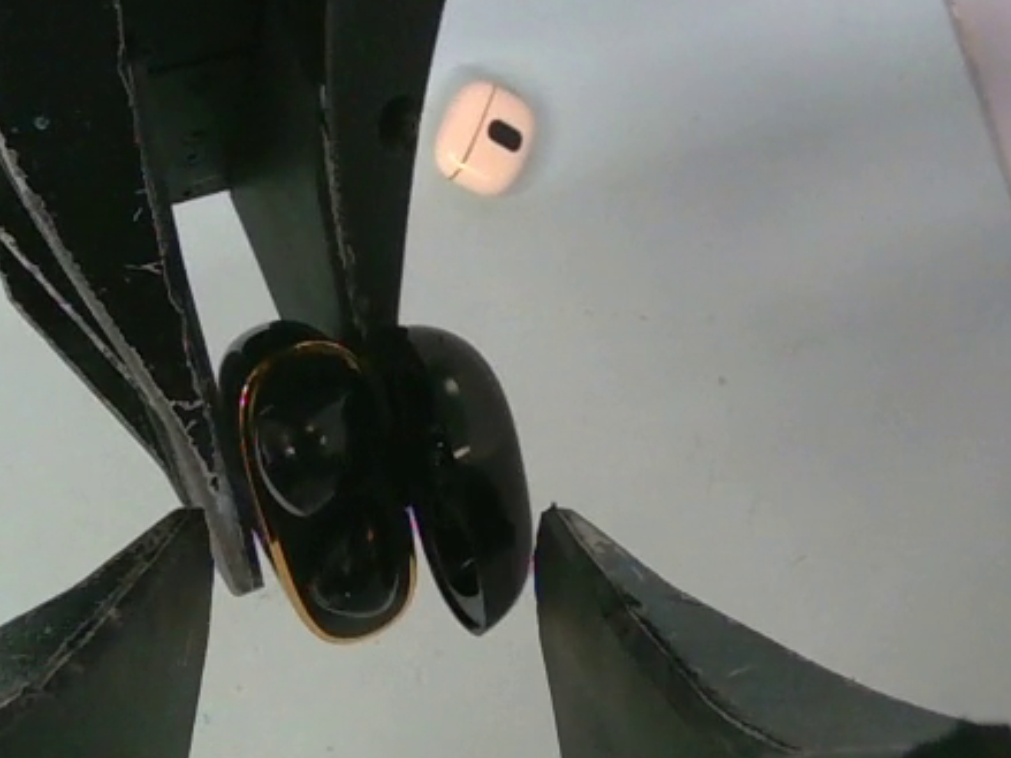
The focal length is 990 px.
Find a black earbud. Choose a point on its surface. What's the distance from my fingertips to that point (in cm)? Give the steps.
Where the fingertips would meet: pixel (373, 526), depth ≈ 14.9 cm
Black earbud: pixel (371, 425), depth ≈ 15.2 cm
Ahead = object depth − fingertip depth = 15.2 − 14.9 = 0.3 cm
Right of the fingertips ≈ 0.0 cm
Down from the fingertips ≈ -1.5 cm
Straight-line distance = √(ahead² + right² + down²) = √(0.3² + 0.0² + (-1.5)²) = 1.5 cm
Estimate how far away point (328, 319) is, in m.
0.168
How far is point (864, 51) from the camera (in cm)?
58.6
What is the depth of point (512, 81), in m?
0.508
